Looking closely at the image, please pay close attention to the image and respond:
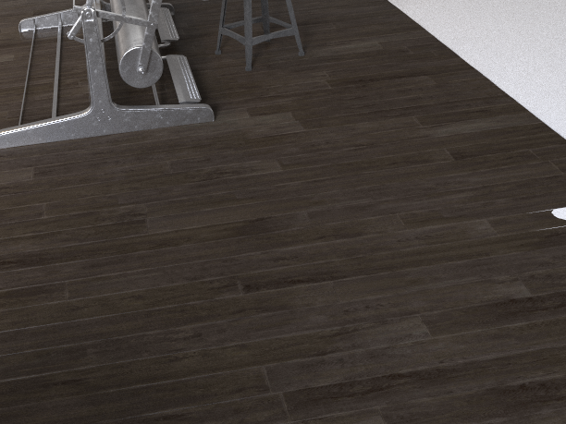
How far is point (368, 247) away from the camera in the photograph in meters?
2.76

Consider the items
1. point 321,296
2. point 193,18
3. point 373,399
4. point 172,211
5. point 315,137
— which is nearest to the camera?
point 373,399

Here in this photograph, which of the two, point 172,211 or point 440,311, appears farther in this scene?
point 172,211

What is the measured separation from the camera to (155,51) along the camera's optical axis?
3.56 metres

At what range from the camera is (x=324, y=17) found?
16.2 ft

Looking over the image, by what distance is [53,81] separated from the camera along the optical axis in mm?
4195

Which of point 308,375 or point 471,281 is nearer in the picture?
point 308,375

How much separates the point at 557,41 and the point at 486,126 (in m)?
1.19

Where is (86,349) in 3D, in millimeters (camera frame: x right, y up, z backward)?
(-563, -394, -2344)

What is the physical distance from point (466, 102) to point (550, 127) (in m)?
0.41

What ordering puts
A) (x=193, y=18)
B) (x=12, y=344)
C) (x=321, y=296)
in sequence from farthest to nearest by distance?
(x=193, y=18)
(x=321, y=296)
(x=12, y=344)

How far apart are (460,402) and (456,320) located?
33 cm

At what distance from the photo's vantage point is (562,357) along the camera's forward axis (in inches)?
89.6

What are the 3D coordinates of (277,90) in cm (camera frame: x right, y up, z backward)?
(-2, 59, -396)

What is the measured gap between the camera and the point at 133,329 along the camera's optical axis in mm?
2418

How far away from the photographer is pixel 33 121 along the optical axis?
376 centimetres

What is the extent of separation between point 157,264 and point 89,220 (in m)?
0.42

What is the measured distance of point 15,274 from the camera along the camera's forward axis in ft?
8.79

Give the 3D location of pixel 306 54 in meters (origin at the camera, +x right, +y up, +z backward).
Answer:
(0.13, 0.85, -4.38)

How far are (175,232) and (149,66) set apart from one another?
1031mm

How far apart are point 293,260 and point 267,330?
1.17ft

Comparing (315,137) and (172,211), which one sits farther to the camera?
(315,137)

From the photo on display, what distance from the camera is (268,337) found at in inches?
93.5
